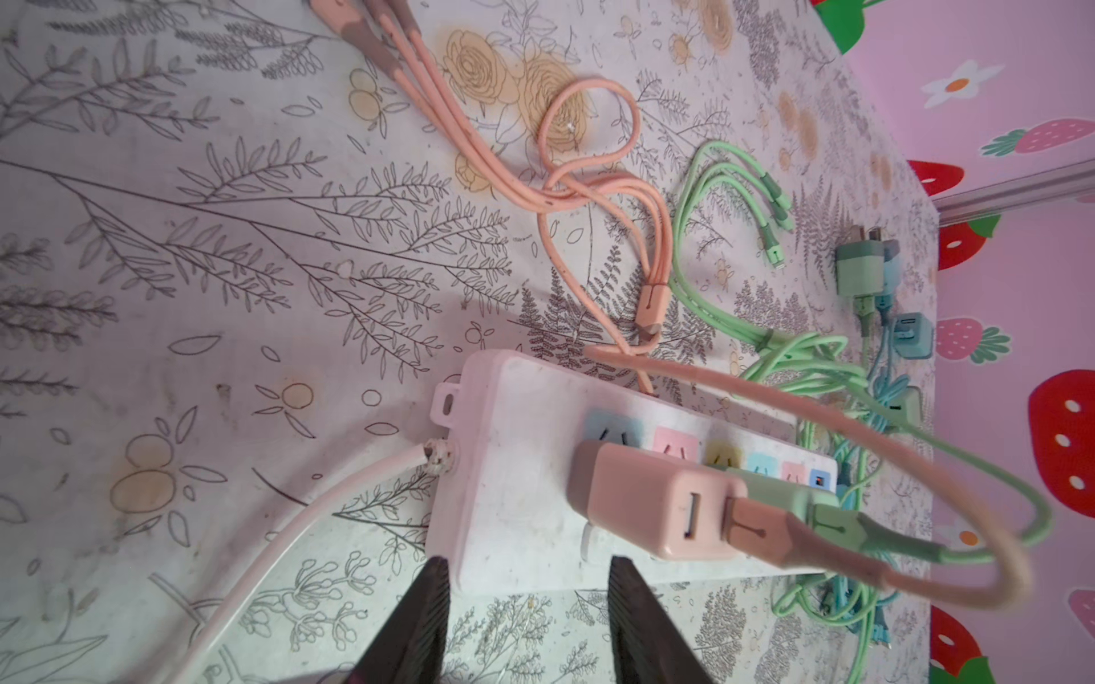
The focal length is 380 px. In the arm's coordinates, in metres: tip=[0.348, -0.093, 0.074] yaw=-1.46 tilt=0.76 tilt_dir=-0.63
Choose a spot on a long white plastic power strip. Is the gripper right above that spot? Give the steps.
Long white plastic power strip: pixel (519, 411)
Where the gripper would land: (468, 535)
Offset right in the picture ≈ 0.018 m
Offset up in the picture ≈ 0.036 m
Picture right, in the arm's axes = (cos(yaw), sin(yaw)) = (cos(-1.46), sin(-1.46)) = (0.111, -0.994)
Picture up, in the arm's axes = (-sin(yaw), cos(yaw)) = (0.994, 0.111)
Move = offset right * picture right + offset up * picture up = 0.018 * (0.111, -0.994) + 0.036 * (0.994, 0.111) = (0.038, -0.014) m
Goal = tip + move = (0.348, -0.093) + (0.038, -0.014) = (0.386, -0.107) m
Distance to move = sqrt(0.038^2 + (-0.014)^2) = 0.040 m
Lined up (within 0.02 m)? 0.040 >= 0.02, so no
